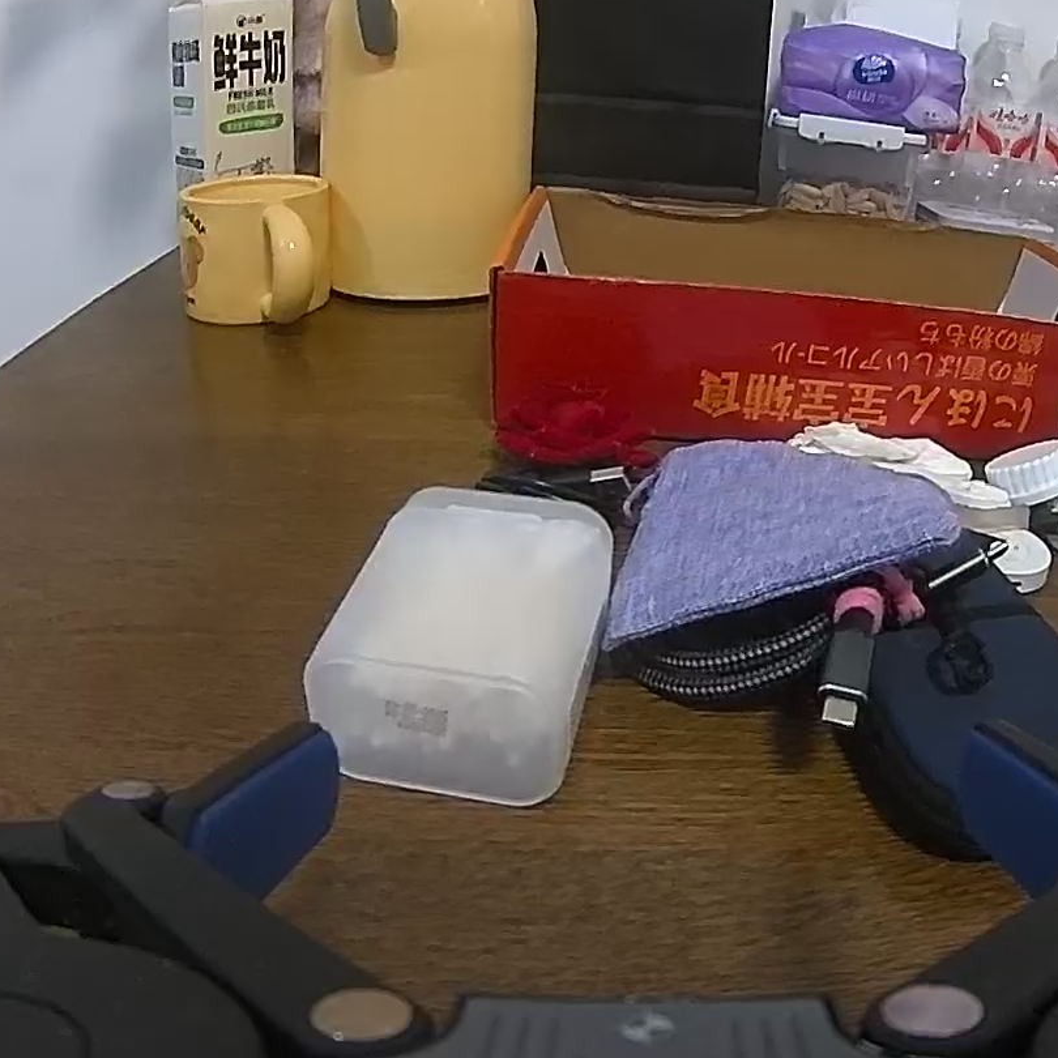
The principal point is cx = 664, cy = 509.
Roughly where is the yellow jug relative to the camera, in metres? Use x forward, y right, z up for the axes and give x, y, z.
(0.527, -0.132, 0.265)
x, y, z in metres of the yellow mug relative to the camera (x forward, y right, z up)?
(0.519, -0.229, 0.145)
